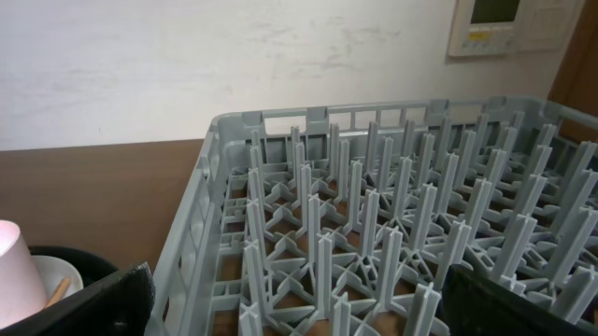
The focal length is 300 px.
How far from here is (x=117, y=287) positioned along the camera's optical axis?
0.077 metres

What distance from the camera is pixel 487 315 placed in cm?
7.3

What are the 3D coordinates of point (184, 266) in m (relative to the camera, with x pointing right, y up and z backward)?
(-0.081, -0.072, -0.218)

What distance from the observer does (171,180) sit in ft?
1.588

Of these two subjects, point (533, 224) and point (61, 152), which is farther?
point (61, 152)

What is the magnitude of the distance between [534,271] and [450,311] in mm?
276

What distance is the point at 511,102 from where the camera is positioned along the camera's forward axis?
1.580ft

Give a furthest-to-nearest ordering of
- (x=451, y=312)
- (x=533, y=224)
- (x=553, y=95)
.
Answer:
(x=553, y=95), (x=533, y=224), (x=451, y=312)

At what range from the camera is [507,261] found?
0.268 metres

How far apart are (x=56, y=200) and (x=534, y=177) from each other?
2.117 feet

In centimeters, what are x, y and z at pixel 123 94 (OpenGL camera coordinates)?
(-32.6, 13.7, -56.9)

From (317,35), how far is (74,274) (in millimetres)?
496

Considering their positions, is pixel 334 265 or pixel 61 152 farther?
pixel 61 152

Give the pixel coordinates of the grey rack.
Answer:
[375, 187]

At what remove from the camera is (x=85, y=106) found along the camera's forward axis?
0.574 meters

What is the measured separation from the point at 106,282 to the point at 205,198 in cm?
22.5

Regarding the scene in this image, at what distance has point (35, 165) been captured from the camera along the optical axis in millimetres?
544

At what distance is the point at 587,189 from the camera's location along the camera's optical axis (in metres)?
0.336
